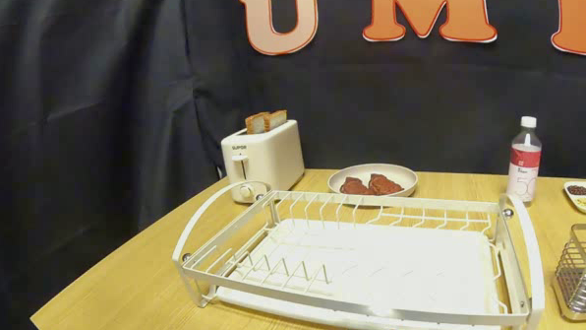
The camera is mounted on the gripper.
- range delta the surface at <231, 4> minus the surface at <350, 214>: 33.4 cm
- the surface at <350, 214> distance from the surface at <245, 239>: 19.5 cm
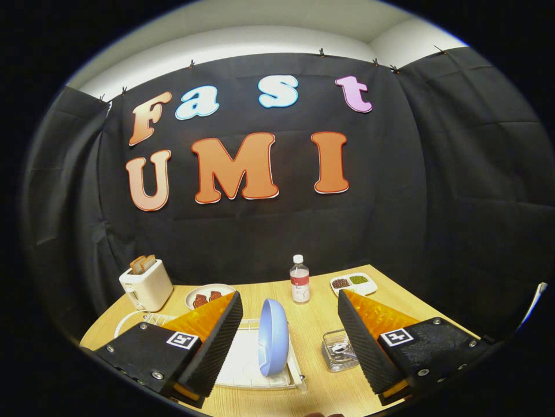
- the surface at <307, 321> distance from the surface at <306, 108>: 87.3 cm
